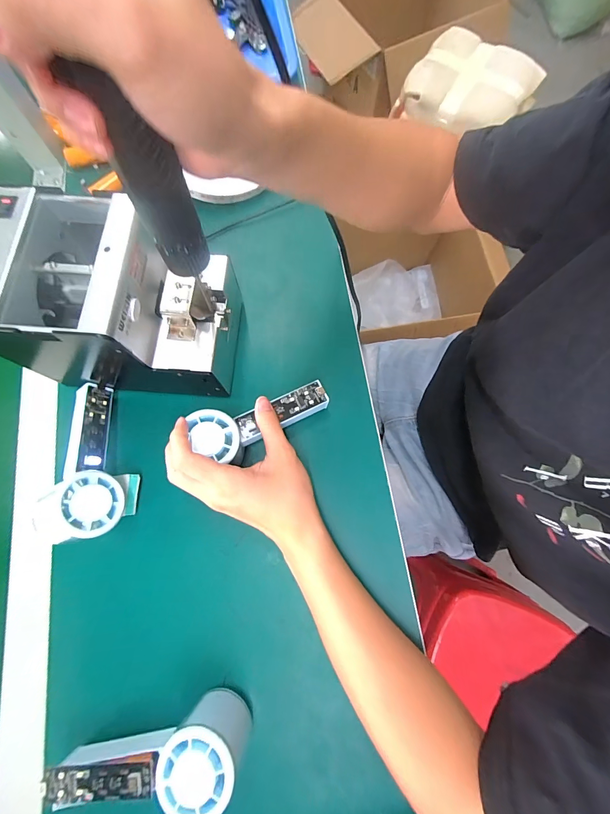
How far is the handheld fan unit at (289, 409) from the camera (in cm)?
32.2
